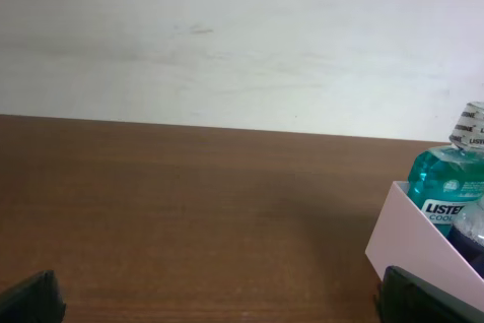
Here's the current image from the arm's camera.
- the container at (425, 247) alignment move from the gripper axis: right: 17.1 cm, then down: 10.8 cm
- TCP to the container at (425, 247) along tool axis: 14.8 cm
